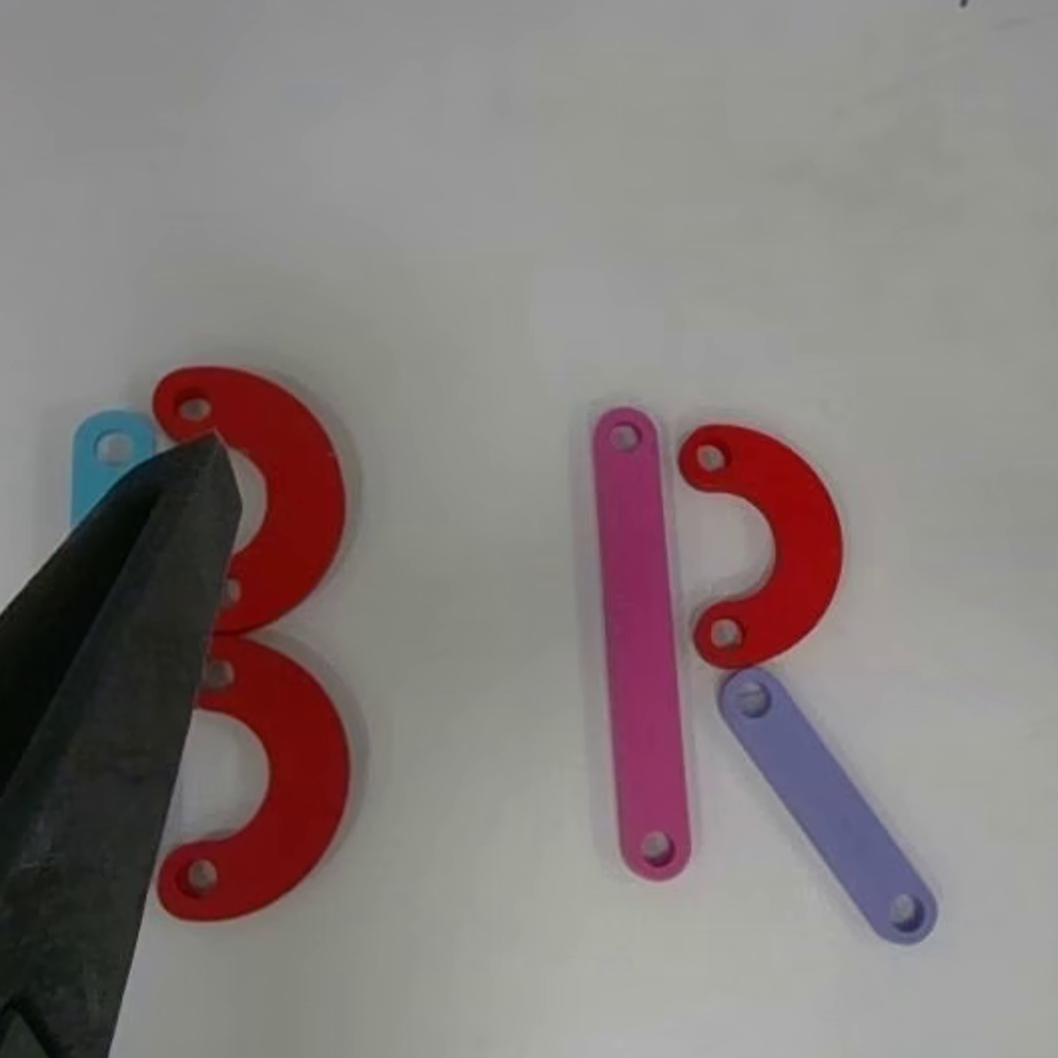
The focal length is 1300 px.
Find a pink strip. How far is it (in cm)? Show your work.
Position in the image: (650, 774)
Opposite edges: (625, 407), (657, 879)
Apparent size = sqrt((657 - 625)**2 + (879 - 407)**2) = 473 px
Real size ~ 13.0 cm
Distance = focal length * real size / apparent size = 1300 * 13.0 / 473 = 35.7 cm
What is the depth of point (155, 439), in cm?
34.2
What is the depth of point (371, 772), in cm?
34.0
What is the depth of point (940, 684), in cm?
37.0
